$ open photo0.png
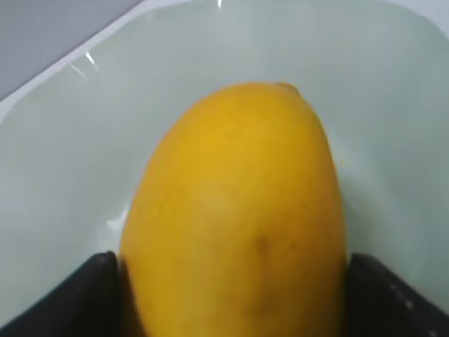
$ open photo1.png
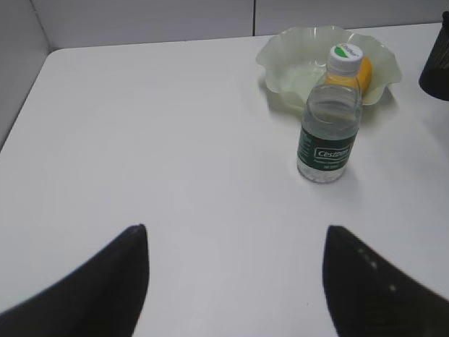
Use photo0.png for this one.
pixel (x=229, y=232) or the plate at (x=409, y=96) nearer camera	pixel (x=229, y=232)
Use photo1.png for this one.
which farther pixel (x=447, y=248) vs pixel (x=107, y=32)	pixel (x=107, y=32)
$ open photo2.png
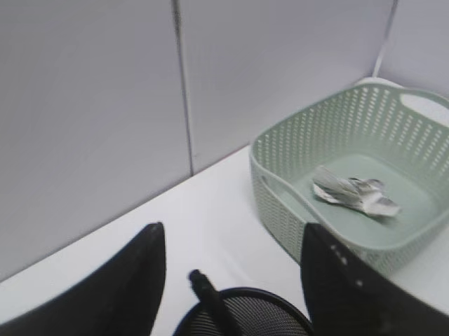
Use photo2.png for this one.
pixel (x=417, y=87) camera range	56.6 centimetres
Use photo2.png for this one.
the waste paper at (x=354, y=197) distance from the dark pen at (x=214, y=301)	22.2 centimetres
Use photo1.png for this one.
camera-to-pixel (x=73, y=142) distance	50.8 centimetres
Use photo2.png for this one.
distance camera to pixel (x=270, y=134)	34.7 centimetres
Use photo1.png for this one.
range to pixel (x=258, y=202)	42.9 centimetres
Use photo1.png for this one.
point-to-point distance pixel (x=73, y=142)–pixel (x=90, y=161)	5.0 centimetres
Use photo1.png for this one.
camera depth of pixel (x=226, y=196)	43.7 centimetres
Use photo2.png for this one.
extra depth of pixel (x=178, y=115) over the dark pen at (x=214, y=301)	15.1 centimetres
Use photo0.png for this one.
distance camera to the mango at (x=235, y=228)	9.5 centimetres
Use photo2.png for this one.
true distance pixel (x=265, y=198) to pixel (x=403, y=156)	19.6 centimetres
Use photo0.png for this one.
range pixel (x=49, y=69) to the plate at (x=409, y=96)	22.6 centimetres
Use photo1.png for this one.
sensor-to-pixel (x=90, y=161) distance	48.2 centimetres
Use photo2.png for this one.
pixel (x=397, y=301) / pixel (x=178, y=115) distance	29.9 centimetres
